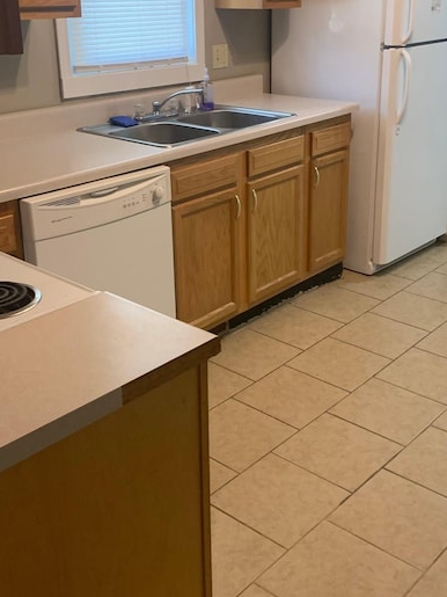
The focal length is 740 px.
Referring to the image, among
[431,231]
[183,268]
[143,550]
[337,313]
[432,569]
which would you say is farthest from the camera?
[431,231]

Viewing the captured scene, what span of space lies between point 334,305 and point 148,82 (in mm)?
1360

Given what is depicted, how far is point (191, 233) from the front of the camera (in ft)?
9.45

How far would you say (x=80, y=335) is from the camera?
4.23 ft

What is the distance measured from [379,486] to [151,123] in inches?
68.7

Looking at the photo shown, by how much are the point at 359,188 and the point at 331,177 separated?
0.26 metres

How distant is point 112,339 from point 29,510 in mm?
314

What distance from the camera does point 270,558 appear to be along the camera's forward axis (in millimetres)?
2062

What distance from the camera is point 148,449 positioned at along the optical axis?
1.25 m

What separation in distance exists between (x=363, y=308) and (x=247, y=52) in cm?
146

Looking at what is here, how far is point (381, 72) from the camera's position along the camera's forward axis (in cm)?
346

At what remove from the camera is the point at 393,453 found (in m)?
2.48

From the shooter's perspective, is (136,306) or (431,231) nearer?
(136,306)

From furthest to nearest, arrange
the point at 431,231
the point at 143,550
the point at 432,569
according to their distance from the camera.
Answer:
the point at 431,231, the point at 432,569, the point at 143,550

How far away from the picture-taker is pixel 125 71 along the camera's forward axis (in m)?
3.20

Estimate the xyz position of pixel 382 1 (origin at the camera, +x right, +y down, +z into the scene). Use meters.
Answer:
(0.73, -1.37, 3.32)

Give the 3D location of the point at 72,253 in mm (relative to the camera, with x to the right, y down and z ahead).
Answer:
(-485, -147, 2391)

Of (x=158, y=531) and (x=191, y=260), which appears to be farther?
(x=191, y=260)

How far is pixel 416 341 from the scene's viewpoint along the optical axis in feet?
10.6

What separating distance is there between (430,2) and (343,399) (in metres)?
2.01

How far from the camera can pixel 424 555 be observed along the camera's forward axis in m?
2.06

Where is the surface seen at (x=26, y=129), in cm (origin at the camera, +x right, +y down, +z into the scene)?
(-77, -66, 287)

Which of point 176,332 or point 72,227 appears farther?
point 72,227
